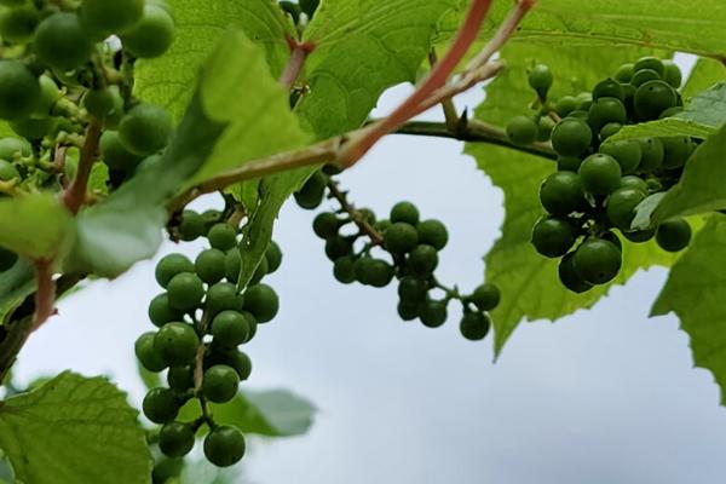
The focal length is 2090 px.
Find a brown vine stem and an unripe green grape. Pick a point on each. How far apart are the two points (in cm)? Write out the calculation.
Brown vine stem: at (84, 168), depth: about 40.8 cm
Unripe green grape: at (62, 42), depth: about 39.5 cm
Difference in the image plane: about 2.3 cm
Depth difference = 40.8 - 39.5 = 1.3 cm
Straight-line distance = sqrt(difference in the image plane^2 + depth difference^2) = sqrt(2.3^2 + 1.3^2) = 2.6 cm
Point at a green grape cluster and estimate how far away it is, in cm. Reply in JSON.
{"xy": [203, 336], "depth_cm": 54.1}
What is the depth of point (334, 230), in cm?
67.1
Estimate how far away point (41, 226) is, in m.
0.38
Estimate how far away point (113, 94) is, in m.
0.41
